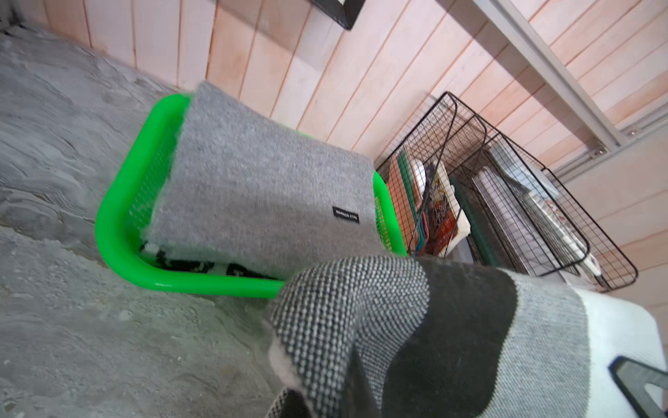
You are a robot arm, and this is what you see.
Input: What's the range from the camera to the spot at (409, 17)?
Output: 41.0 cm
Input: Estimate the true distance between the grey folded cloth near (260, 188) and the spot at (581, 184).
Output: 84.8 cm
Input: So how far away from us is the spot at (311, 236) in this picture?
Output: 27.7 cm
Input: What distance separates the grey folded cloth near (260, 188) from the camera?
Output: 28.2 cm
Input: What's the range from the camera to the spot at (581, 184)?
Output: 63.5 cm
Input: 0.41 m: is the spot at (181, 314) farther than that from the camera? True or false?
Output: false
